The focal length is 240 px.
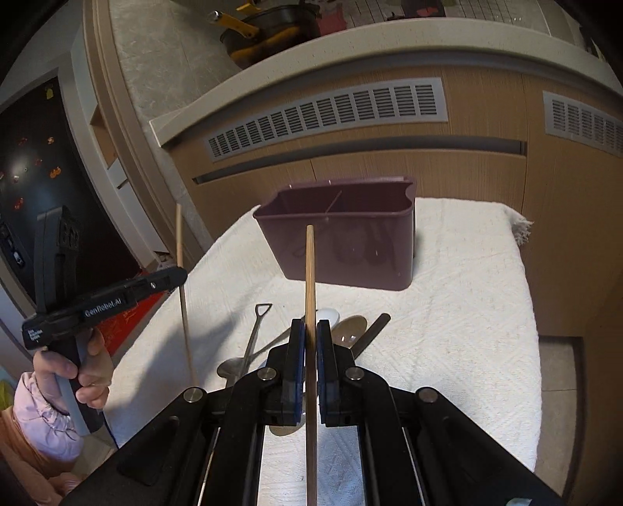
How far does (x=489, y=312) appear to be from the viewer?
0.658 ft

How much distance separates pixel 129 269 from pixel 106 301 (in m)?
2.139

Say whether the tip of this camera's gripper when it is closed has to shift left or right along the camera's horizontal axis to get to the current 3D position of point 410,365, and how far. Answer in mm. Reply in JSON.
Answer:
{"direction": "right", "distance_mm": 92}

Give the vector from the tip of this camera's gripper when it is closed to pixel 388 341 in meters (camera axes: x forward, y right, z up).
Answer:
(0.093, 0.077, -0.041)

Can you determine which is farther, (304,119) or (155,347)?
(304,119)

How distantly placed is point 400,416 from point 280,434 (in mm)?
164

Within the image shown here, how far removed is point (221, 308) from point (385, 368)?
0.798 feet

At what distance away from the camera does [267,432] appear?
0.588 ft

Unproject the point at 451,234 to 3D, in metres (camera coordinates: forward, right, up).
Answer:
(0.313, 0.211, 0.044)

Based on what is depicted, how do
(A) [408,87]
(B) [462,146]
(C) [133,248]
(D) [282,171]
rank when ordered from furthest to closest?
(C) [133,248] > (D) [282,171] > (B) [462,146] > (A) [408,87]

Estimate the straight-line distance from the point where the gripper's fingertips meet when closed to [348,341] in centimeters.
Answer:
12.0

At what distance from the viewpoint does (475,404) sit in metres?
0.141

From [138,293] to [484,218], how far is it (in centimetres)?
46.7

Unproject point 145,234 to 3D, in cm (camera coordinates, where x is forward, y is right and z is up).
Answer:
(173.4, -144.6, 25.8)

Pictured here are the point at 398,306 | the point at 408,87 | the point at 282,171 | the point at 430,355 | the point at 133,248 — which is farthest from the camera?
the point at 133,248

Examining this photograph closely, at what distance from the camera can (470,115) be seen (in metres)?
0.272

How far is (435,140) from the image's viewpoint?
0.341 metres

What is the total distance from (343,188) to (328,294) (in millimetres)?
135

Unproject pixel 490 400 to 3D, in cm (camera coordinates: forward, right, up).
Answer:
(13.6, 15.4, -11.7)

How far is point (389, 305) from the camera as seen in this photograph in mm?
256

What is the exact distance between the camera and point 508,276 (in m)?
0.221

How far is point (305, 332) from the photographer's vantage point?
4.43 inches

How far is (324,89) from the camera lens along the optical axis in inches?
14.13

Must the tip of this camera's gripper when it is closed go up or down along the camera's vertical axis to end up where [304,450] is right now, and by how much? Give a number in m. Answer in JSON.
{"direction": "down", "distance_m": 0.122}

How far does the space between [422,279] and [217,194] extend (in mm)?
641

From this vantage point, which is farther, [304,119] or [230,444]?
[304,119]
